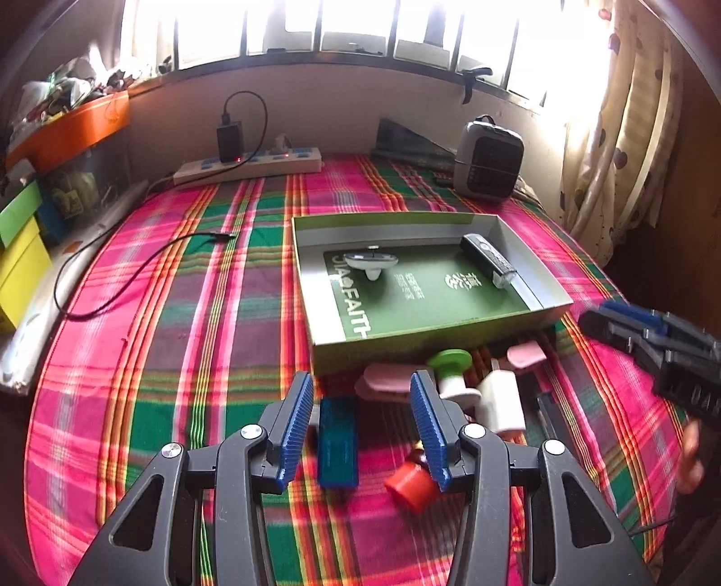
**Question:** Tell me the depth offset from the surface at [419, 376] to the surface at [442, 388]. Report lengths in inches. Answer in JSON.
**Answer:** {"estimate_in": 1.9}

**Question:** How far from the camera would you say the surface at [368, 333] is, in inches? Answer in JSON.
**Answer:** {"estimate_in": 7.9}

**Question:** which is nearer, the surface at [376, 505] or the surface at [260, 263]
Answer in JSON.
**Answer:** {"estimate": "surface at [376, 505]"}

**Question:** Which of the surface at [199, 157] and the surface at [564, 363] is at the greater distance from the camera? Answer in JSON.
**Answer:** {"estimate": "surface at [199, 157]"}

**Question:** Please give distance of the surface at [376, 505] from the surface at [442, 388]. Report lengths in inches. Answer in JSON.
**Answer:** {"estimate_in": 3.1}

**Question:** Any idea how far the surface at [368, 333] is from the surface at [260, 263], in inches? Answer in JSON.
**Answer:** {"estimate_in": 4.9}

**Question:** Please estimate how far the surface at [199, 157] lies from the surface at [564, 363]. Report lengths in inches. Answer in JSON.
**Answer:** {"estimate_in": 25.8}

